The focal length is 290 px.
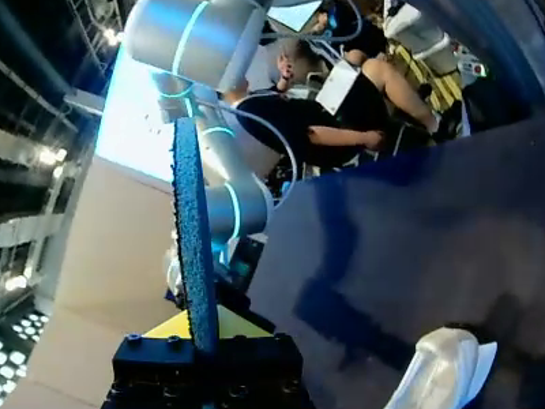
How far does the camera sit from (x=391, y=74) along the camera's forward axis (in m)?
1.155

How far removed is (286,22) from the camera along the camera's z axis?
2208 millimetres

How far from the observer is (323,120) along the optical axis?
1.362 meters

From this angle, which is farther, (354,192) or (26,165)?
(26,165)

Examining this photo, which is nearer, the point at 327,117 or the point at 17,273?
the point at 327,117

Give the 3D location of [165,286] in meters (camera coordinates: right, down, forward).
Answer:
(-0.917, 0.738, 2.341)

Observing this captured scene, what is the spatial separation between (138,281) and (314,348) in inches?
83.58

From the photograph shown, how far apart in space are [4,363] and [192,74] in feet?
23.749

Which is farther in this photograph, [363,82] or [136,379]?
[363,82]

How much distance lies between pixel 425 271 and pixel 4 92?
21.262 feet

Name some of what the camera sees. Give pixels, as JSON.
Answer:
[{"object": "shoe", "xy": [431, 401]}, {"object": "insole", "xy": [194, 232]}]

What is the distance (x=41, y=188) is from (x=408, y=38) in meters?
8.181

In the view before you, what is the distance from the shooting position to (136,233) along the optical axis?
2.203m

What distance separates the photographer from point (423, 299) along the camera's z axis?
400 mm

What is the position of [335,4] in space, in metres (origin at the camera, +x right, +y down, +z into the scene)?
(0.624, -1.632, 1.961)

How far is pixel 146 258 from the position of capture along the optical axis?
2257mm

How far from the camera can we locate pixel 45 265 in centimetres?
633.5

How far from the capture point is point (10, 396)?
113.5 cm
